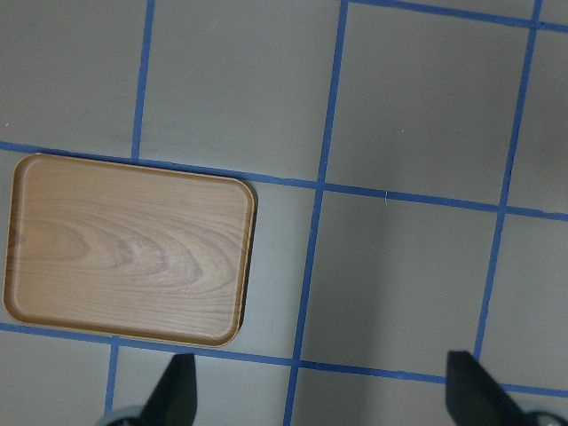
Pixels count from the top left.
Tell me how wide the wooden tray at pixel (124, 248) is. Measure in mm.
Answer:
About 224 mm.
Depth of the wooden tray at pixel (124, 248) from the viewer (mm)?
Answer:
Estimated at 537 mm.
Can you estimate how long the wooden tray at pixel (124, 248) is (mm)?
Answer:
It's 316 mm long.
